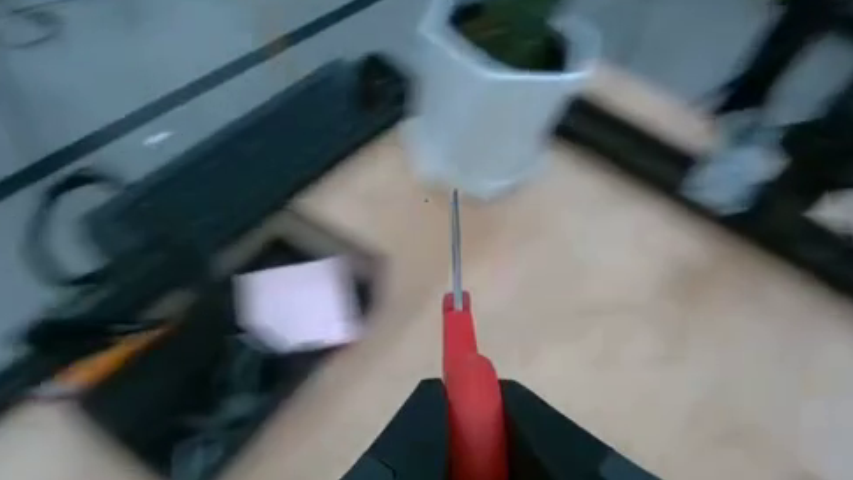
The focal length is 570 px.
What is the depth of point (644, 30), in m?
2.516
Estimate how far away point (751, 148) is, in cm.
59.1
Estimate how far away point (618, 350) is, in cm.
45.9
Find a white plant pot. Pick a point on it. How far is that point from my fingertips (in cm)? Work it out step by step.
Where the fingertips would meet: at (463, 399), depth ~ 11.0 cm
White plant pot: at (486, 106), depth ~ 45.2 cm
Ahead = object depth - fingertip depth = 45.2 - 11.0 = 34.2 cm
Right of the fingertips ~ 5.0 cm
Down from the fingertips ~ -17.2 cm
Distance = sqrt(ahead**2 + right**2 + down**2) = sqrt(34.2**2 + 5.0**2 + (-17.2)**2) = 38.6 cm
